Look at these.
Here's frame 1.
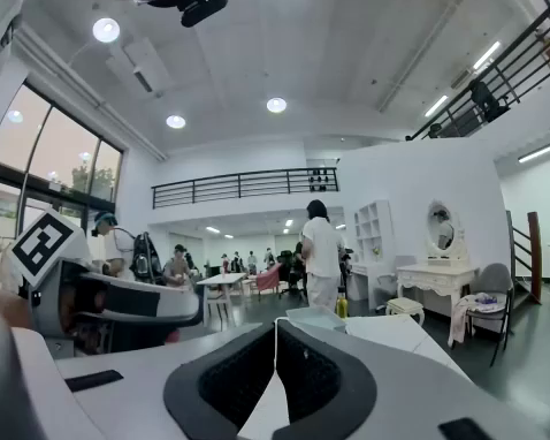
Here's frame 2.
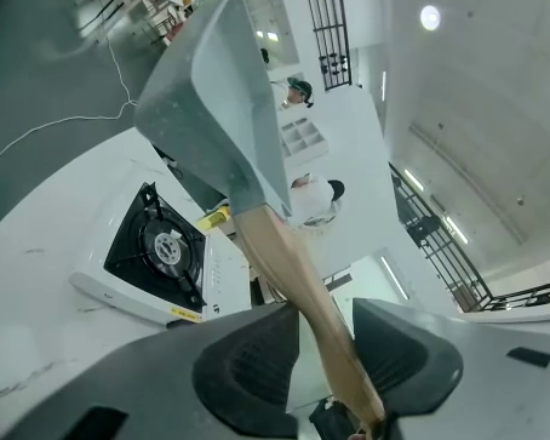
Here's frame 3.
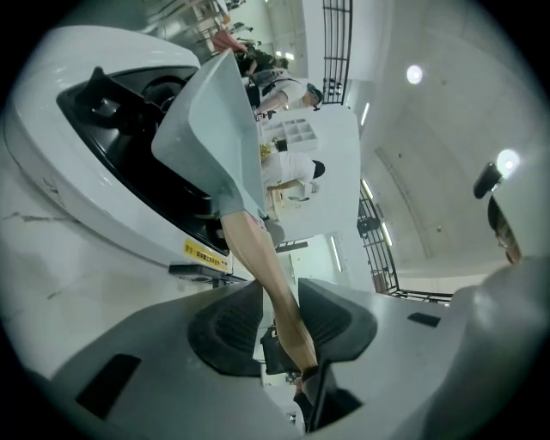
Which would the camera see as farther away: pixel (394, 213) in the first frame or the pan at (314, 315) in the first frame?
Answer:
pixel (394, 213) in the first frame
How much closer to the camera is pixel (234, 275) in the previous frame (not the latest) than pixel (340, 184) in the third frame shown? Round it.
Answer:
1.6 metres
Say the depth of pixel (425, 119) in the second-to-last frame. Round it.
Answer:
4.4 metres
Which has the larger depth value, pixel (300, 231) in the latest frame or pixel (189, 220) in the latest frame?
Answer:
pixel (300, 231) in the latest frame
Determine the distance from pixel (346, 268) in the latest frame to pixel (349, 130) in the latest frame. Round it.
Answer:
4.4 metres
